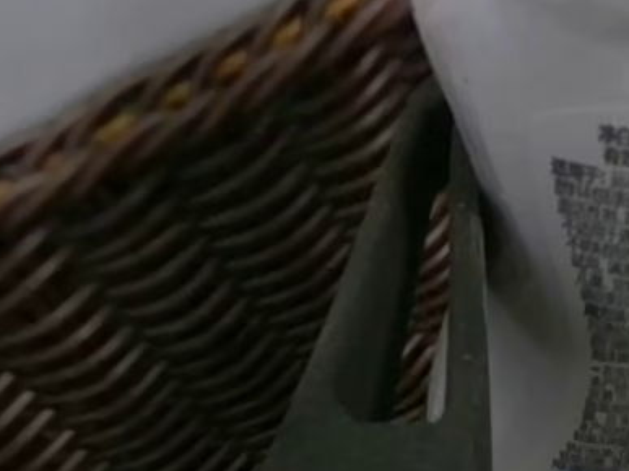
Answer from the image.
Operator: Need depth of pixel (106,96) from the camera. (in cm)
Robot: 17.1
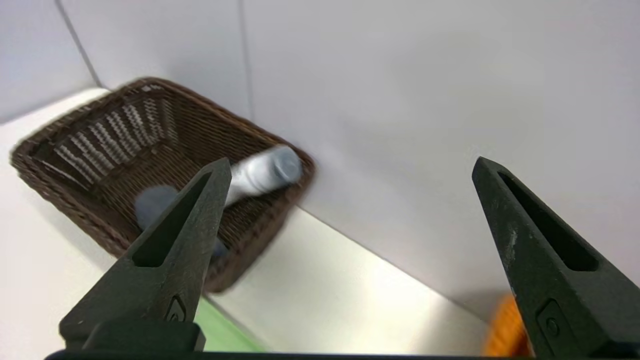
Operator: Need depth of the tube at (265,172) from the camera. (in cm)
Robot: 33.2
